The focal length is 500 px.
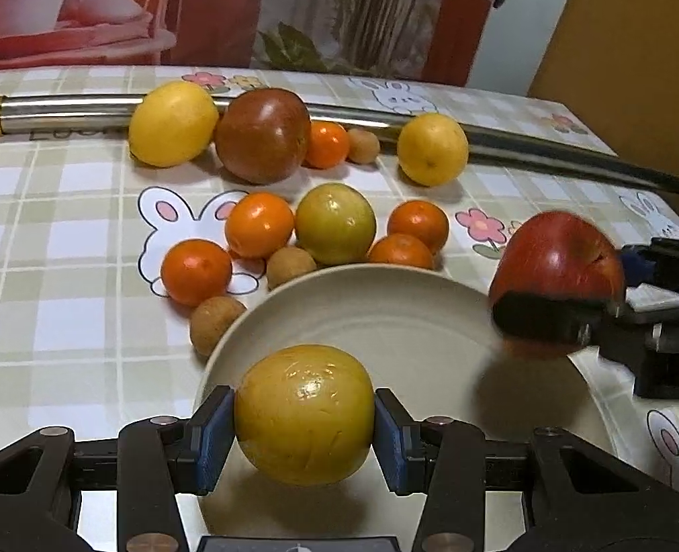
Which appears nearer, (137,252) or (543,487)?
(543,487)

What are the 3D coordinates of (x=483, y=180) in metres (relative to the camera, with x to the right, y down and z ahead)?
(0.125, -0.082, 0.413)

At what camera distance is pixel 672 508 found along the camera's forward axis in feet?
0.198

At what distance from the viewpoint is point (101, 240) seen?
25.3 cm

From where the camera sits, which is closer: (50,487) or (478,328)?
(50,487)

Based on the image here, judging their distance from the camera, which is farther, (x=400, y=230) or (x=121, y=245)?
(x=400, y=230)

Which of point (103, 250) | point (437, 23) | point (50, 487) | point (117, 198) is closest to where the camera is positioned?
point (50, 487)

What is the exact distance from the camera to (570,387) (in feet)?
0.755

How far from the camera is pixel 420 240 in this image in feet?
0.914

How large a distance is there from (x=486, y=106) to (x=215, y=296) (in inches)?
17.98

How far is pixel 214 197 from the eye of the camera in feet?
1.000

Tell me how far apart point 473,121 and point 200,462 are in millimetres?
490

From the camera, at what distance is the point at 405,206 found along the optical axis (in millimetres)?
303

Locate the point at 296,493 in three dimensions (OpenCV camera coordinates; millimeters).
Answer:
(-16, 84, 180)

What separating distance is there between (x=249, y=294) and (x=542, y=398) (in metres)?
0.161

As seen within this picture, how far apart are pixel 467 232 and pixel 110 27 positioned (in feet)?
1.715

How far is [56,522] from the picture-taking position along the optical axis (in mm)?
57

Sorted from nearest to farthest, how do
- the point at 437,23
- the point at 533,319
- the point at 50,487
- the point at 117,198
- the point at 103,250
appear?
1. the point at 50,487
2. the point at 533,319
3. the point at 103,250
4. the point at 117,198
5. the point at 437,23

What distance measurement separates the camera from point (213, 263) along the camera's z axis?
228mm

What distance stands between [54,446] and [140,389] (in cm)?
12.2

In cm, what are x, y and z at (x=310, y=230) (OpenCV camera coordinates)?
(-1.5, -2.5, 26.8)

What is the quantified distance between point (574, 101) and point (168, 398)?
698 millimetres

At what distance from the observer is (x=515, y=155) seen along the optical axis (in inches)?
17.20
